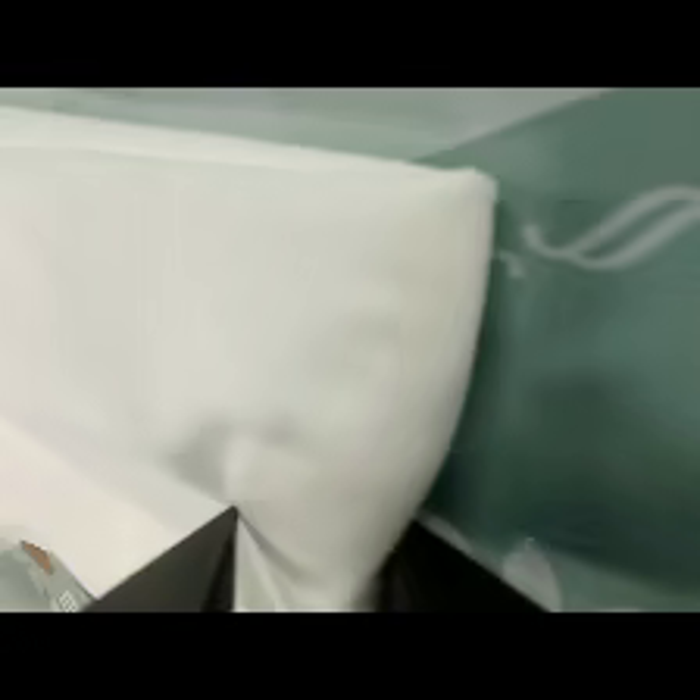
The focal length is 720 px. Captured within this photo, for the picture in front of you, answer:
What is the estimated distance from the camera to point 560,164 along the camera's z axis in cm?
11.0

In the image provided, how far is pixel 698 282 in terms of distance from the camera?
0.331ft

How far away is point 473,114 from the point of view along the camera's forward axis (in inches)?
4.59

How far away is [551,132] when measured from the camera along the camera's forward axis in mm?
109

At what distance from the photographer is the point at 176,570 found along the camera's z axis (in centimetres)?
14.8

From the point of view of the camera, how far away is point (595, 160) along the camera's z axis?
4.15 inches
